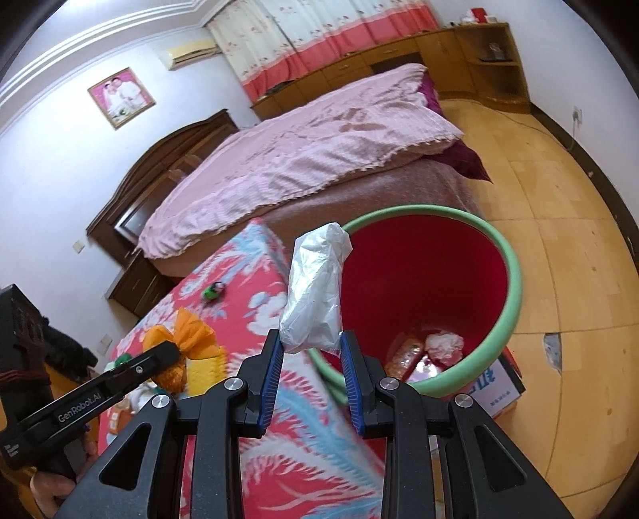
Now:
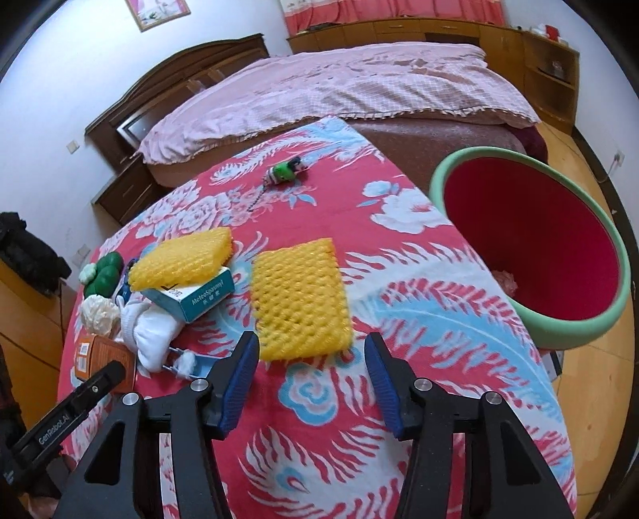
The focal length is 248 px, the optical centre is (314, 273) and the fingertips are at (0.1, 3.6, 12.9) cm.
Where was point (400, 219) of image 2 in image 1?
[262, 325]
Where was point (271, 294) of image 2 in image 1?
[190, 391]
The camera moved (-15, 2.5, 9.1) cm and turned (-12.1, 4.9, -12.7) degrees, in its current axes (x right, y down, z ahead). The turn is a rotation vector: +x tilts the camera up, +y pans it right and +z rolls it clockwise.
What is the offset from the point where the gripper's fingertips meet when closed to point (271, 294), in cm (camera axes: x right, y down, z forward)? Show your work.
Same point in image 1: (190, 391)
Lens distortion: too large to triangulate
Depth by eye ≈ 15.1 cm
Right of the camera = (x − centre x) × depth ÷ focal length = (271 − 314) × 15.1 ÷ 248 = -2.6 cm
Down from the camera = (y − centre y) × depth ÷ focal length = (294 − 273) × 15.1 ÷ 248 = 1.3 cm
Offset = (right, down, depth) − fingertips = (-2.6, 1.3, 15.1) − (0.1, 3.6, 12.9) = (-2.7, -2.3, 2.2) cm
Would closing now pinch that exact spot? no
